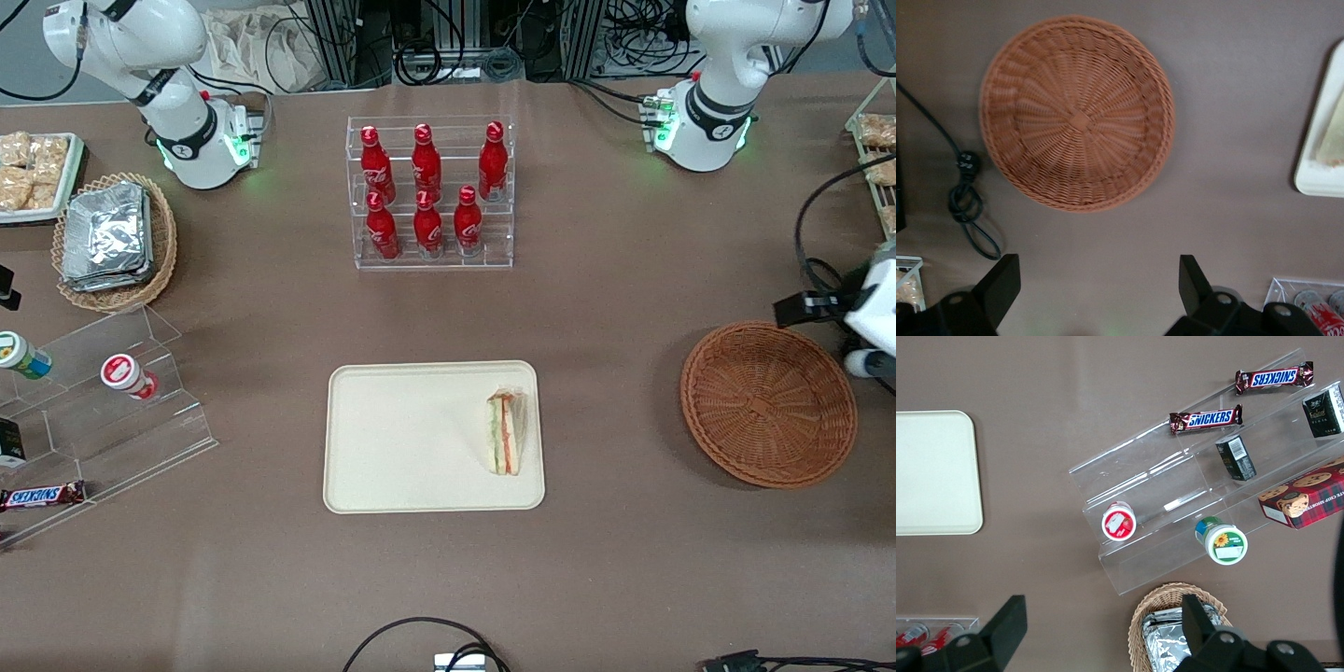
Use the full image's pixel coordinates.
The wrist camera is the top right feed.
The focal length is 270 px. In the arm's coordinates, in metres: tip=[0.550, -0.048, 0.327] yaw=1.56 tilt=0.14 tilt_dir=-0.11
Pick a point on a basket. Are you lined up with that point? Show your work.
Basket: at (1077, 112)
Going straight down, the gripper lands at: (1115, 147)
Offset right in the picture ≈ -0.063 m
Offset up in the picture ≈ 0.057 m
Picture right, in the arm's axes = (cos(yaw), sin(yaw)) = (cos(1.56), sin(1.56)) = (0.011, 1.000)
Picture up, in the arm's axes = (-sin(yaw), cos(yaw)) = (-1.000, 0.011)
Move = offset right * picture right + offset up * picture up = -0.063 * (0.011, 1.000) + 0.057 * (-1.000, 0.011) = (-0.058, -0.062) m
New position = tip + move = (0.550, -0.048) + (-0.058, -0.062) = (0.492, -0.110) m
Distance to move = sqrt((-0.058)^2 + (-0.062)^2) = 0.085 m
Lined up (within 0.02 m)? 0.085 >= 0.02, so no
